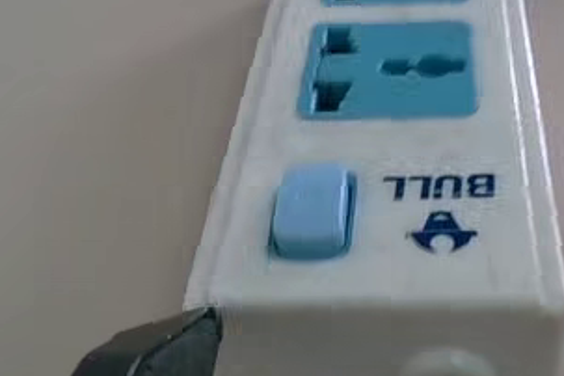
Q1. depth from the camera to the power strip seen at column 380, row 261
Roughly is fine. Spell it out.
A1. four inches

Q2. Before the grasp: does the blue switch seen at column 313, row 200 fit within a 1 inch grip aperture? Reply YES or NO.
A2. YES

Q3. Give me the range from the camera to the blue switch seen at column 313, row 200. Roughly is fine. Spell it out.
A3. five inches

